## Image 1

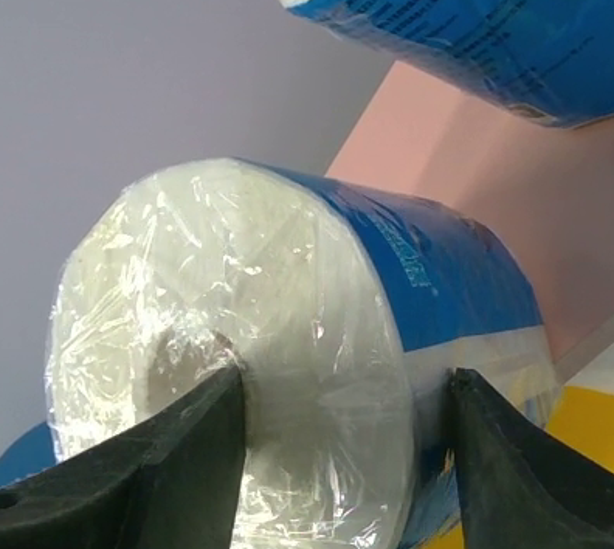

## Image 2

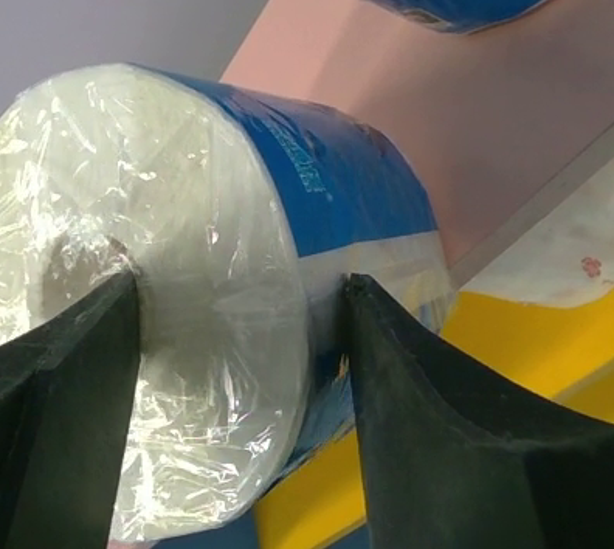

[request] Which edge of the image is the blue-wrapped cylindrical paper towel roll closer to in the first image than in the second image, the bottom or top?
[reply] bottom
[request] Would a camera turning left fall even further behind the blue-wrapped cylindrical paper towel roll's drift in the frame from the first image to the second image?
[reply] no
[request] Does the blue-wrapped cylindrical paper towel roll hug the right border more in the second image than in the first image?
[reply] no
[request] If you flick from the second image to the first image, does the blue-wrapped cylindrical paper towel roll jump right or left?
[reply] right
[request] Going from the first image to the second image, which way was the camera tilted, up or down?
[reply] down
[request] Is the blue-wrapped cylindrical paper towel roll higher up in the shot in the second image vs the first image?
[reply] yes
